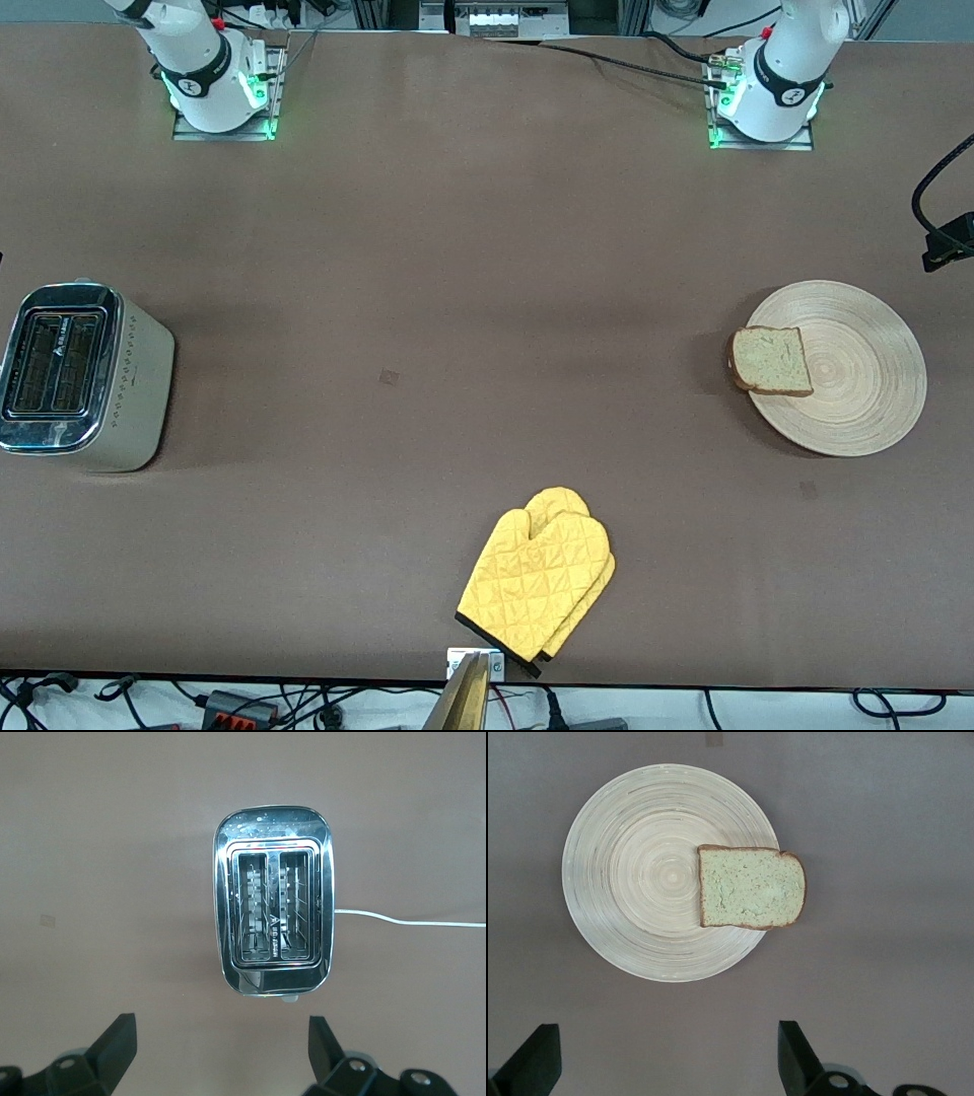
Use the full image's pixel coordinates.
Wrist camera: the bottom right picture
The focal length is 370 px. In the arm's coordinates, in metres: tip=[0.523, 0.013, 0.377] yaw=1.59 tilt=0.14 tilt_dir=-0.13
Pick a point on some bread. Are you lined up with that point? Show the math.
Bread: pixel (751, 887)
Spot straight below the gripper: (692, 873)
Gap right in the picture ≈ 0.079 m
Gap up in the picture ≈ -0.012 m
Picture right, in the arm's axes = (cos(yaw), sin(yaw)) = (cos(1.59), sin(1.59)) = (-0.019, 1.000)
Picture up, in the arm's axes = (-sin(yaw), cos(yaw)) = (-1.000, -0.019)
Move = gap right · picture right + gap up · picture up = 0.079 · (-0.019, 1.000) + (-0.012) · (-1.000, -0.019) = (0.010, 0.079) m
New position = tip + move = (0.523, 0.013) + (0.010, 0.079) = (0.533, 0.092) m
Length of the move = √(0.010² + 0.079²) = 0.080 m
Lined up (within 0.02 m)? 0.080 ≥ 0.02, so no
